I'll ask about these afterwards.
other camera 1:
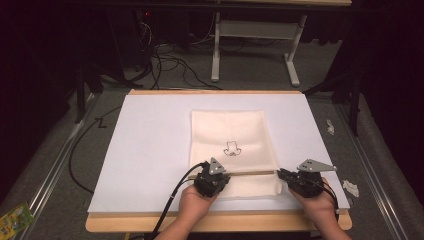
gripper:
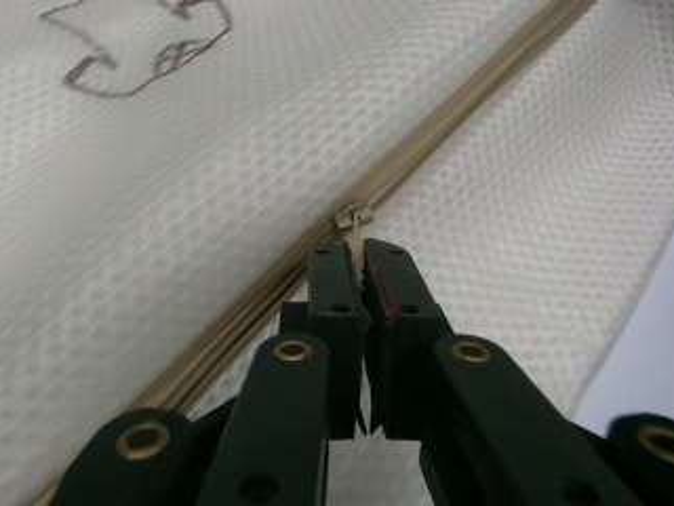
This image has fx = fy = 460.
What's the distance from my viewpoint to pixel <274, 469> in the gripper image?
50 millimeters
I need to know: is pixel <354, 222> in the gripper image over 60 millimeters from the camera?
yep
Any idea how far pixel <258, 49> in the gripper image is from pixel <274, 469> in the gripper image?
159 millimeters
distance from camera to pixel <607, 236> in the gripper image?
157 millimeters
